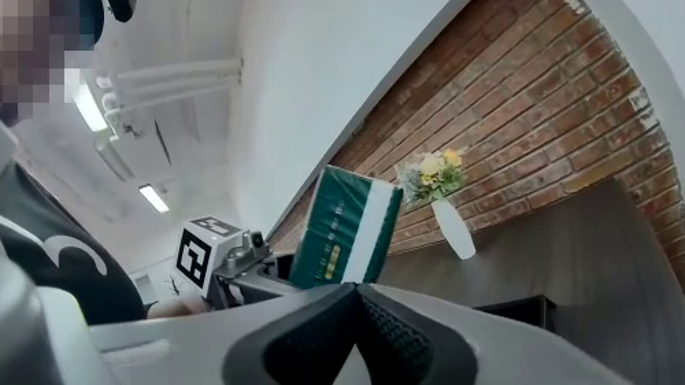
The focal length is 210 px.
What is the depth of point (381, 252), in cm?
15.3
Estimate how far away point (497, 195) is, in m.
0.642
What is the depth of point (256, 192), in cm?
232.0
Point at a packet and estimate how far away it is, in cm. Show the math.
Position in the image: (345, 228)
Edges: (306, 223), (387, 248)
Span in pixels = sqrt((387 - 306)^2 + (248 - 223)^2) = 85 px
Real span ≈ 6.9 cm
Distance from the camera = focal length * real span / span in pixels = 210 * 6.9 / 85 = 17.0 cm
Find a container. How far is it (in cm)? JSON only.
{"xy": [521, 310], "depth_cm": 20.1}
